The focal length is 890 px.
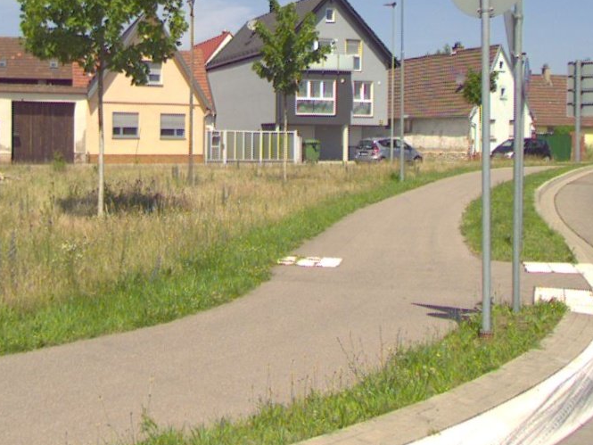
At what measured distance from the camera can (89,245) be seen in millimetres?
10421

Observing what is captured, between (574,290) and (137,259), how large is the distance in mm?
4780

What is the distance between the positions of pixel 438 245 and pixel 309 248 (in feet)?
6.67

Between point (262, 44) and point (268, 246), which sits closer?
point (268, 246)

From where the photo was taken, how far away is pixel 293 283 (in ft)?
35.2

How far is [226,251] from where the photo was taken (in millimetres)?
12510

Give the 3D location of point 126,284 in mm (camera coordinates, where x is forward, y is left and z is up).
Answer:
(9214, 1789, -637)

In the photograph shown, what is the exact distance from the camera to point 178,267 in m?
10.6

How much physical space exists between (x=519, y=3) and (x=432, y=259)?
545cm

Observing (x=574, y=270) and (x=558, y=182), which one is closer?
(x=574, y=270)

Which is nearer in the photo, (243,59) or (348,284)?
(348,284)

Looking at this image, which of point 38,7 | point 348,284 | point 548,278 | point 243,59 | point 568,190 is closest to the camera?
point 348,284

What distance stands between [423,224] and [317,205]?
3493mm

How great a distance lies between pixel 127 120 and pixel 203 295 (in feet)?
123

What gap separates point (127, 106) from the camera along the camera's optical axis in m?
45.3

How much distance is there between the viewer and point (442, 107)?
209 ft

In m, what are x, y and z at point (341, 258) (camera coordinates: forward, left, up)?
(13.10, -0.60, -0.48)

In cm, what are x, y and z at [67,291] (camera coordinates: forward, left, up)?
(868, 228, -68)

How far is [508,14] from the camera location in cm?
804

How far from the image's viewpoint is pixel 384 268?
39.5ft

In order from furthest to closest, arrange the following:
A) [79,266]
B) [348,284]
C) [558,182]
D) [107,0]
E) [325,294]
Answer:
[558,182] → [107,0] → [348,284] → [325,294] → [79,266]

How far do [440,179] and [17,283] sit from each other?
2611cm

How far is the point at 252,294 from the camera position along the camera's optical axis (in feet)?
32.1
